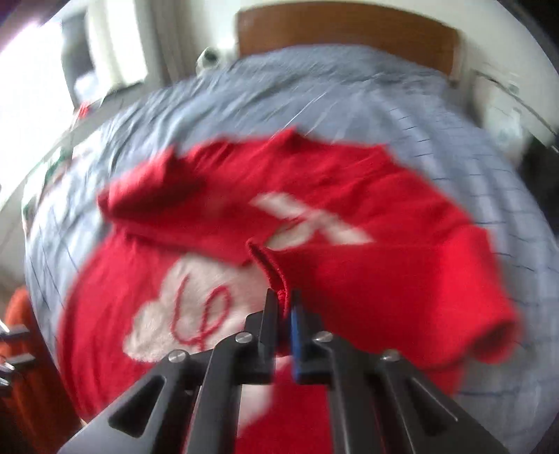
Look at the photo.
what is distance of the motif located at (182, 314) to the camera
(in m) A rough figure will do.
=> about 0.15 metres
Out of point (248, 358) and point (388, 212), which one is the farther away?
=> point (388, 212)
Please report the distance between the lens and point (179, 344). (in m) A rough figure will do.
=> about 0.13 metres
What distance is there between point (271, 211) and the motif located at (182, 314)? (in m) A rough figure will do.
=> about 0.13 metres
How far is point (440, 190) from where the picture was taken? (in m) A rough figure will do.
=> about 0.23 metres
